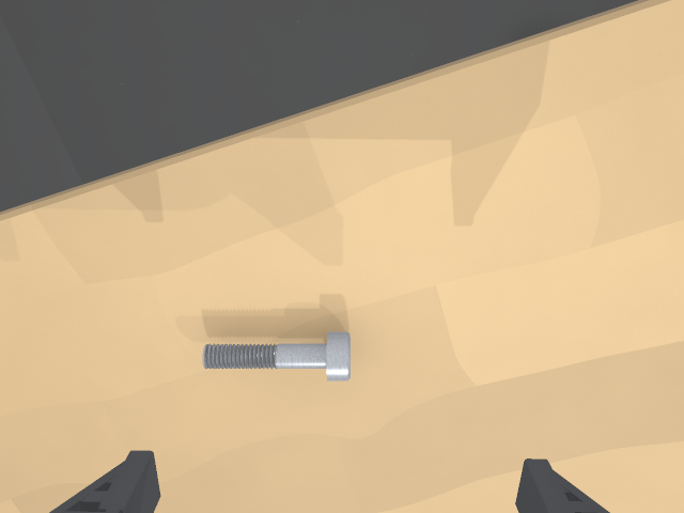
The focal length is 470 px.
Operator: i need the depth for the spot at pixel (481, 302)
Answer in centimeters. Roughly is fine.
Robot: 19
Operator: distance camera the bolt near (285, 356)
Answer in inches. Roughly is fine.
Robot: 7
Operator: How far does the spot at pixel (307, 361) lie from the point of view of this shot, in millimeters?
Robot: 182
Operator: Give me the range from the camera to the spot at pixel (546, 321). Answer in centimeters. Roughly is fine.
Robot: 19
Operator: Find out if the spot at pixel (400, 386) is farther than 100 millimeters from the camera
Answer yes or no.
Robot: Yes.
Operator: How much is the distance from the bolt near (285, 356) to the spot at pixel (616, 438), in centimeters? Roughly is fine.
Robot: 15
